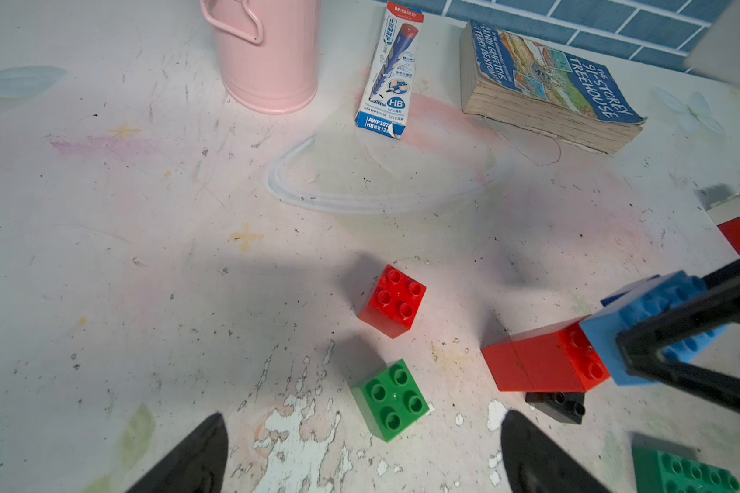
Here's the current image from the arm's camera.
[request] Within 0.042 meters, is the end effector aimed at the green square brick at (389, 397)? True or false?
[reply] False
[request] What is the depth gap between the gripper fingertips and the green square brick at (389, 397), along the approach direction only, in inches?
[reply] 2.2 inches
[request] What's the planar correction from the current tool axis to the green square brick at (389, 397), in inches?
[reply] Right 0.6 inches, down 2.5 inches
